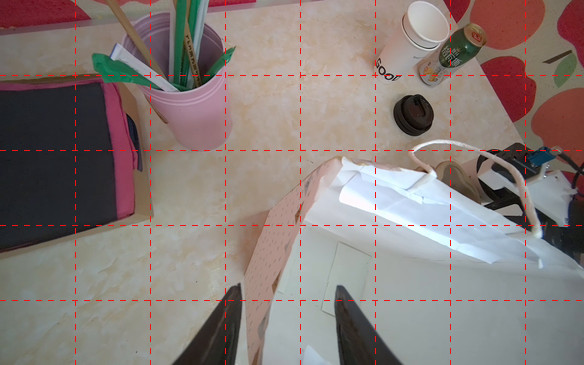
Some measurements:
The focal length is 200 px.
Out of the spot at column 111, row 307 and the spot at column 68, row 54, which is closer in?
The spot at column 111, row 307
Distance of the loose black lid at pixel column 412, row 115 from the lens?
44.6 cm
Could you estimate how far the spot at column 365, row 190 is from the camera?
13.3 cm
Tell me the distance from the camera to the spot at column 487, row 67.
62.0 cm
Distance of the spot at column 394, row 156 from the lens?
44.9 cm
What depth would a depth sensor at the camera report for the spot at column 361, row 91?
47.1 cm
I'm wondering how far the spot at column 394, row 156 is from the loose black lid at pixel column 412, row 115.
9.3 cm
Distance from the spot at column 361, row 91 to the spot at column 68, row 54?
56.4 cm
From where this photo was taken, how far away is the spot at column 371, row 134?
44.9 cm
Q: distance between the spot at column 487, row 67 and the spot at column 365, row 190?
80.7 cm
